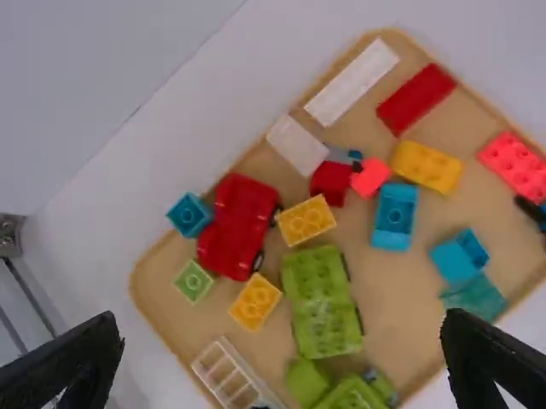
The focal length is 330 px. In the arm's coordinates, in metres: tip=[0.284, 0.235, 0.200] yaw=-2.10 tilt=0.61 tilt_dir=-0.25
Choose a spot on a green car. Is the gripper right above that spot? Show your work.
Green car: pixel (320, 300)
Where the gripper would land: (326, 275)
Error right in the picture ≈ -0.005 m
Error up in the picture ≈ -0.023 m
Picture right, in the arm's axes = (cos(yaw), sin(yaw)) = (cos(-2.10), sin(-2.10)) = (-0.505, -0.863)
Picture up, in the arm's axes = (-sin(yaw), cos(yaw)) = (0.863, -0.505)
Move = error right * picture right + error up * picture up = -0.005 * (-0.505, -0.863) + (-0.023) * (0.863, -0.505) = (-0.017, 0.016) m
New position = tip + move = (0.284, 0.235) + (-0.017, 0.016) = (0.267, 0.251) m
Distance to move = sqrt((-0.017)^2 + 0.016^2) = 0.023 m
Lined up (within 0.02 m)? 0.023 >= 0.02, so no
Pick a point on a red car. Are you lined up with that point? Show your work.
Red car: pixel (238, 225)
Where the gripper would land: (326, 275)
Error right in the picture ≈ -0.080 m
Error up in the picture ≈ 0.046 m
Picture right, in the arm's axes = (cos(yaw), sin(yaw)) = (cos(-2.10), sin(-2.10)) = (-0.505, -0.863)
Picture up, in the arm's axes = (-sin(yaw), cos(yaw)) = (0.863, -0.505)
Move = error right * picture right + error up * picture up = -0.080 * (-0.505, -0.863) + 0.046 * (0.863, -0.505) = (0.080, 0.046) m
New position = tip + move = (0.284, 0.235) + (0.080, 0.046) = (0.364, 0.281) m
Distance to move = sqrt(0.080^2 + 0.046^2) = 0.092 m
Lined up (within 0.02 m)? 0.092 >= 0.02, so no
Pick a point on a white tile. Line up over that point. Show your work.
White tile: pixel (351, 83)
Where the gripper would land: (326, 275)
Error right in the picture ≈ 0.030 m
Error up in the picture ≈ 0.183 m
Picture right, in the arm's axes = (cos(yaw), sin(yaw)) = (cos(-2.10), sin(-2.10)) = (-0.505, -0.863)
Picture up, in the arm's axes = (-sin(yaw), cos(yaw)) = (0.863, -0.505)
Move = error right * picture right + error up * picture up = 0.030 * (-0.505, -0.863) + 0.183 * (0.863, -0.505) = (0.143, -0.118) m
New position = tip + move = (0.284, 0.235) + (0.143, -0.118) = (0.427, 0.117) m
Distance to move = sqrt(0.143^2 + (-0.118)^2) = 0.185 m
Already lined up (within 0.02 m)? 0.185 >= 0.02, so no
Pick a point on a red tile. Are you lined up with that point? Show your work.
Red tile: pixel (417, 99)
Where the gripper would land: (326, 275)
Error right in the picture ≈ 0.086 m
Error up in the picture ≈ 0.156 m
Picture right, in the arm's axes = (cos(yaw), sin(yaw)) = (cos(-2.10), sin(-2.10)) = (-0.505, -0.863)
Picture up, in the arm's axes = (-sin(yaw), cos(yaw)) = (0.863, -0.505)
Move = error right * picture right + error up * picture up = 0.086 * (-0.505, -0.863) + 0.156 * (0.863, -0.505) = (0.091, -0.153) m
New position = tip + move = (0.284, 0.235) + (0.091, -0.153) = (0.375, 0.082) m
Distance to move = sqrt(0.091^2 + (-0.153)^2) = 0.178 m
Lined up (within 0.02 m)? 0.178 >= 0.02, so no
